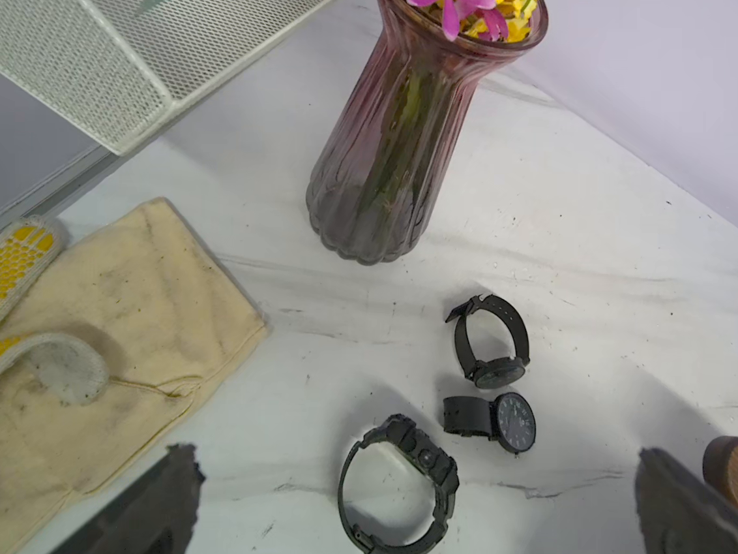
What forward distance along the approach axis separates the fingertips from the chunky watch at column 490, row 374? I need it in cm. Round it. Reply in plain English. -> Roughly 19 centimetres ahead of the tips.
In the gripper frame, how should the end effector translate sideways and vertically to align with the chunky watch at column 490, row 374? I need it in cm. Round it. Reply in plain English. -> You'd move 5 centimetres to the right and 15 centimetres down.
